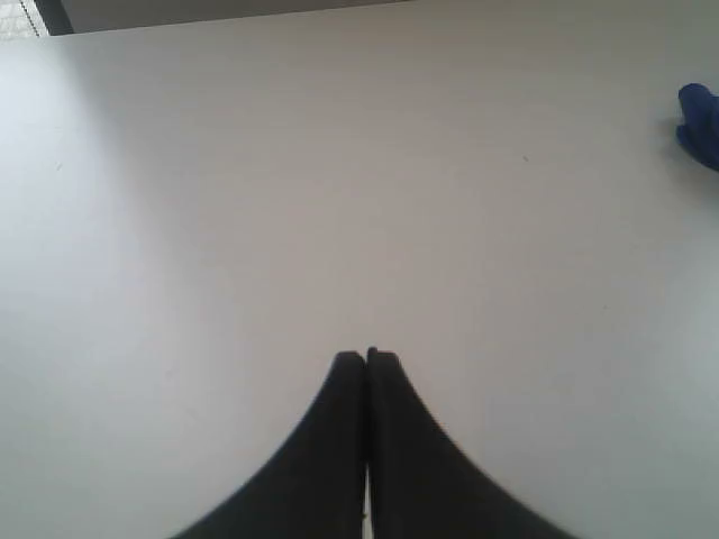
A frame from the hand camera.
distance from the blue towel located at column 702, row 125 to the surface at column 94, row 302? Roughly 16.0 inches.
Depth estimate for the surface at column 516, row 353, please. Roughly 10.5 inches.
Which is the far one, the blue towel located at column 702, row 125 or the surface at column 620, row 64? The surface at column 620, row 64.
Say whether the surface at column 466, row 245 is located less than 7 inches from the camera that shot this. True or false? False.
Depth to the surface at column 571, row 407, please. Roughly 9.6 inches.
What's the distance to the surface at column 442, row 149 from the camera position? Roughly 16.4 inches.
What's the range from the camera to the surface at column 408, row 97? Roughly 19.3 inches.
